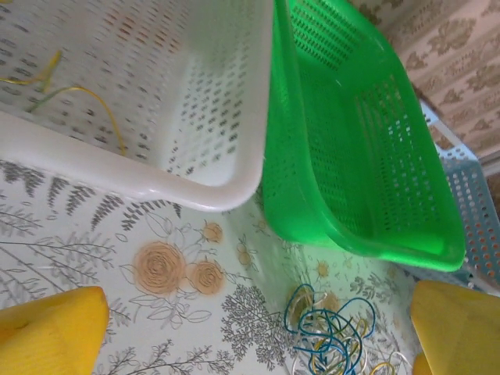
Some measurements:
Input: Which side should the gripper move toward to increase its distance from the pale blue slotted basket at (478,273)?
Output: Left
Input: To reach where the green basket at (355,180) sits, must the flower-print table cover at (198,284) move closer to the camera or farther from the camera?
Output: Farther
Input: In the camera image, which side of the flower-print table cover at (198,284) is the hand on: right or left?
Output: Right
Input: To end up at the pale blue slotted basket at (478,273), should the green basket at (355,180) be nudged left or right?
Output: Right
